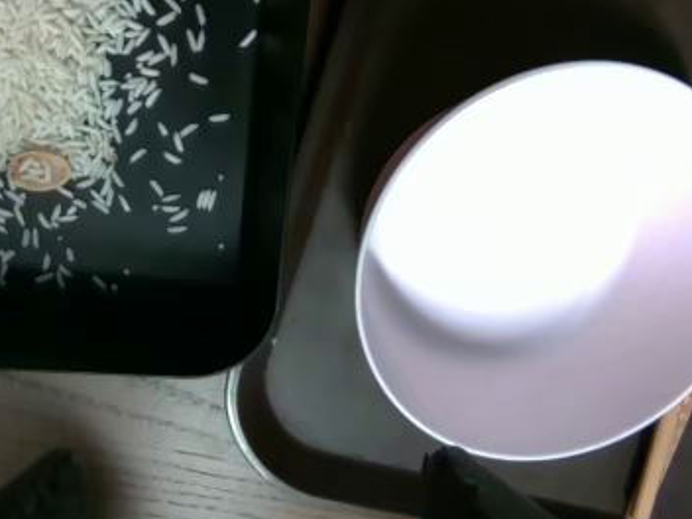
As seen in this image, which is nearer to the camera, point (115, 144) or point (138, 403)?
point (115, 144)

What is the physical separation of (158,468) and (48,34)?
6.47 inches

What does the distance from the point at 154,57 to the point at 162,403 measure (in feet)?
0.41

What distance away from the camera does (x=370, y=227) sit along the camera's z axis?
6.93 inches

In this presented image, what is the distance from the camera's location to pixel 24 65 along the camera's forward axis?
0.18 m

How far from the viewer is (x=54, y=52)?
0.604 ft

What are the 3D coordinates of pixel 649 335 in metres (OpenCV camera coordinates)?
(0.099, 0.025, 0.228)

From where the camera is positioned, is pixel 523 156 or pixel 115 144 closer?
pixel 115 144

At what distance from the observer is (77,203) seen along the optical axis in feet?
0.67

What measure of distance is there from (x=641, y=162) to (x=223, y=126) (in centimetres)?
13.6

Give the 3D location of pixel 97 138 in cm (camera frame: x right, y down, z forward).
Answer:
(-8.1, -3.9, 19.7)

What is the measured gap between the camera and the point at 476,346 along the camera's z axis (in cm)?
24.3

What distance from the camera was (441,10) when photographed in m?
0.21

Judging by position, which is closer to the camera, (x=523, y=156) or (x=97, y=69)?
(x=97, y=69)

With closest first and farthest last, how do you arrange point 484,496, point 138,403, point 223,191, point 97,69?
point 484,496
point 97,69
point 223,191
point 138,403

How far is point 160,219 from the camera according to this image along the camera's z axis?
0.21 metres

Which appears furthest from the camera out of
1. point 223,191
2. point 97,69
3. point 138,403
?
point 138,403

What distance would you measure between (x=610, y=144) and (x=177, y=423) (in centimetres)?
18.2

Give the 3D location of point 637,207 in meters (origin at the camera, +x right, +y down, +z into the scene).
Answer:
(0.098, -0.018, 0.235)

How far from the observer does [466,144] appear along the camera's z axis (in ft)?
0.72

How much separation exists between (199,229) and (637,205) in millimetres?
150

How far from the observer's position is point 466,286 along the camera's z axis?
0.24 meters
